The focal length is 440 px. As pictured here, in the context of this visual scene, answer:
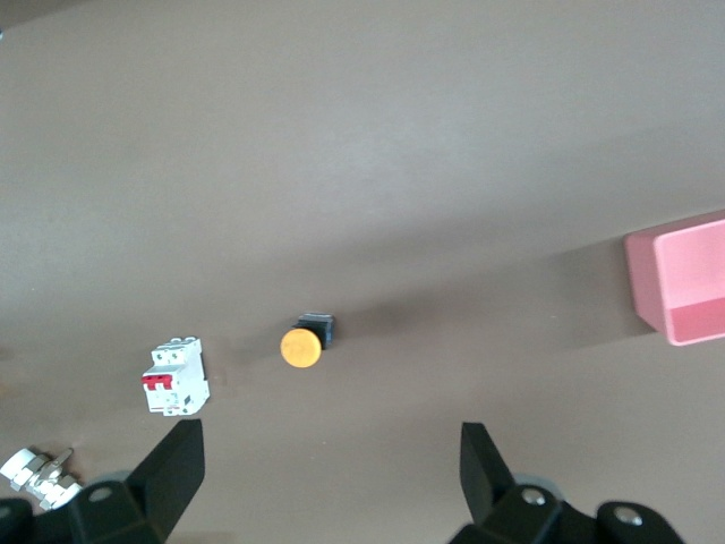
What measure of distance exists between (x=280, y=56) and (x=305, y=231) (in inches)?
7.19

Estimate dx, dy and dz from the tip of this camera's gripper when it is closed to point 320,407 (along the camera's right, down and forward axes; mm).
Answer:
(-43, 98, 355)

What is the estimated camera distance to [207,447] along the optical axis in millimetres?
538

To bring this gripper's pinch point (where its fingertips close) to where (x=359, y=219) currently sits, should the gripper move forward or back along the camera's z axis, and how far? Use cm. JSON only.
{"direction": "forward", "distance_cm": 31.1}

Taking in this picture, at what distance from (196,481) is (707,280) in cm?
53.1

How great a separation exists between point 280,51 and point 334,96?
0.072 meters

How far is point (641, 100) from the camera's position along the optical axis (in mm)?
436

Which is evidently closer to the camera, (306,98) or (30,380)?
(306,98)

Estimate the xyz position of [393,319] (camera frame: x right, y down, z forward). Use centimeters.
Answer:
(3.2, 5.1, 49.3)

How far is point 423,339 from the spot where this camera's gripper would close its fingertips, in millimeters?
340

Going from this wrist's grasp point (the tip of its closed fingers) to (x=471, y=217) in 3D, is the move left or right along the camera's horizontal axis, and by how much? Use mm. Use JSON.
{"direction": "right", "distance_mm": 124}

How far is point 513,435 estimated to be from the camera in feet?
1.672

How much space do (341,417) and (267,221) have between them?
24.4cm

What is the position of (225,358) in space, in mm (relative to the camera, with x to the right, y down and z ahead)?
(-164, 100, 515)

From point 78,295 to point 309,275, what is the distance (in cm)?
27.7

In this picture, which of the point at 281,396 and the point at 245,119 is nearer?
the point at 245,119

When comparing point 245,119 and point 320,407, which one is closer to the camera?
point 245,119

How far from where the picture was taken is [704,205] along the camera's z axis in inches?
17.73

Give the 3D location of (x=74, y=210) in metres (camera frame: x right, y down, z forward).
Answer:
(-0.331, -0.072, 0.493)

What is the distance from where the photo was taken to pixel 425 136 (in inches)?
17.92

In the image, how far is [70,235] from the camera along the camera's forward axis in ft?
1.636

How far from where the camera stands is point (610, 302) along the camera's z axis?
475mm

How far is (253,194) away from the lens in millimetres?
477

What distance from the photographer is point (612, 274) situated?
469 mm

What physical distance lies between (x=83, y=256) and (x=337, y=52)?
36.6 cm
